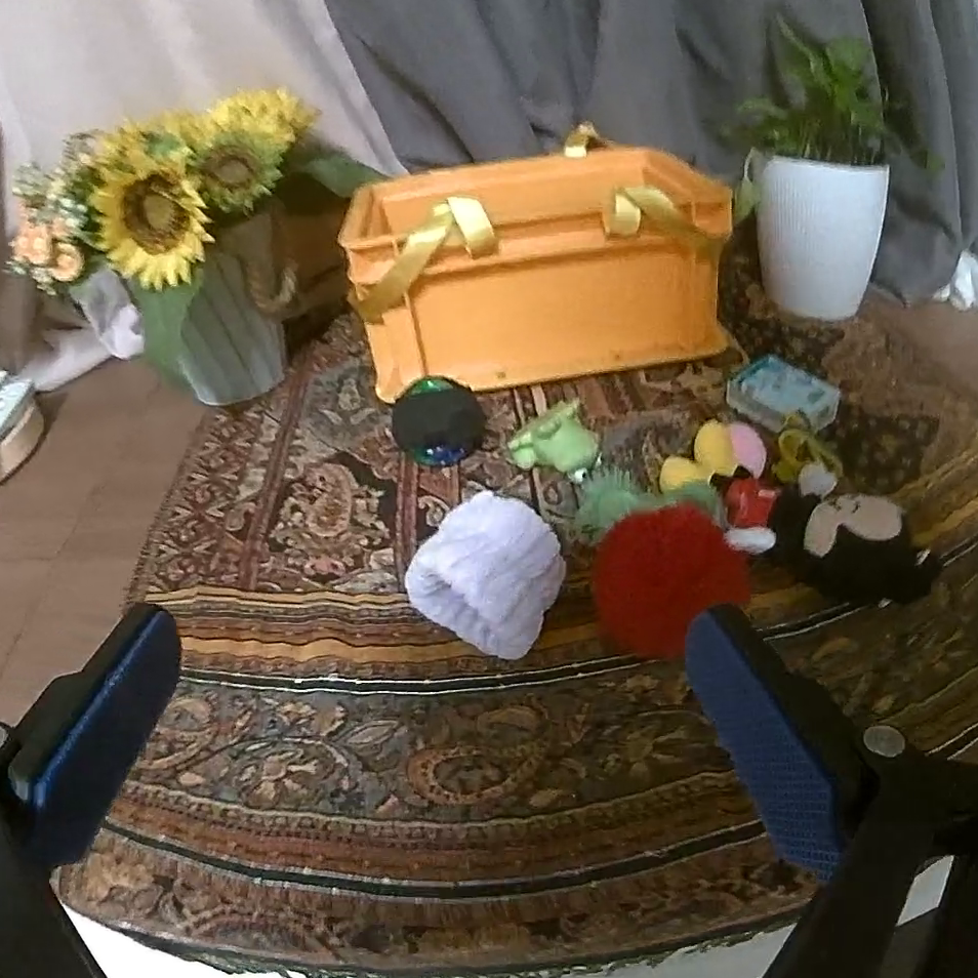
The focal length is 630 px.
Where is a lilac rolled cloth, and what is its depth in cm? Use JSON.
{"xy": [488, 575], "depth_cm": 27.9}
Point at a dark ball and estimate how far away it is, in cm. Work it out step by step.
Position in the image: (437, 421)
Endpoints: (399, 447), (476, 396)
Size in pixels = √((476 − 399)² + (447 − 396)²) = 92 px
Actual size ≈ 6.0 cm
Depth = focal length × actual size ÷ size in pixels = 630 × 6.0 ÷ 92 = 41.1 cm
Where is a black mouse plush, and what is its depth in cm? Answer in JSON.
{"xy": [845, 539], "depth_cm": 25.2}
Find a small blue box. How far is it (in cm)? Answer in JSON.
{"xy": [788, 391], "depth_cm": 39.0}
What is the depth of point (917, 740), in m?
0.202
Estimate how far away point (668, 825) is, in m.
0.212
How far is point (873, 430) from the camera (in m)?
0.377
